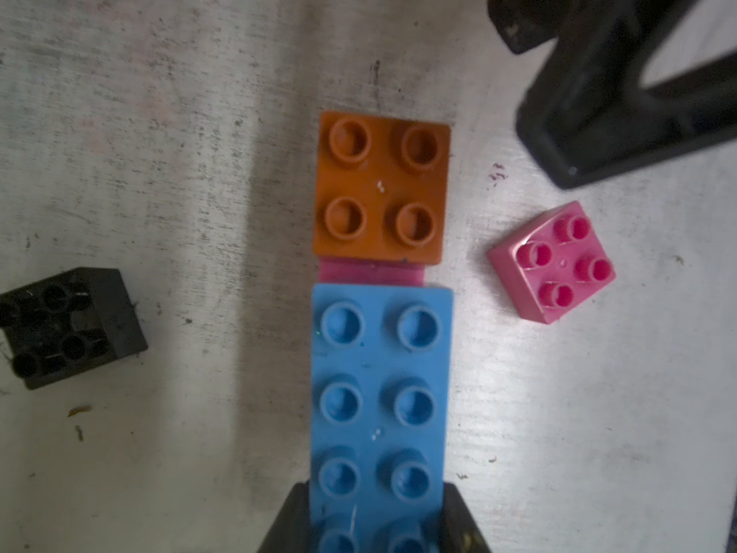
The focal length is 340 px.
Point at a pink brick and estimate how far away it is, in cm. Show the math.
Position in the image: (336, 270)
Endpoints: (319, 269), (424, 274)
Span in the image = √((424 - 319)² + (274 - 269)²) = 105 px
True span ≈ 2.8 cm
Distance from the camera = focal length × true span / span in the image = 340 × 2.8 / 105 = 9.1 cm
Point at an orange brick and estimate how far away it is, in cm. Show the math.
Position in the image: (381, 184)
Endpoints: (316, 183), (445, 192)
Span in the image = √((445 - 316)² + (192 - 183)²) = 129 px
True span ≈ 3.1 cm
Distance from the camera = focal length × true span / span in the image = 340 × 3.1 / 129 = 8.2 cm
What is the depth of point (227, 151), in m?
0.131
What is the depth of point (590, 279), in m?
0.124
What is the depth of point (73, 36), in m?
0.124
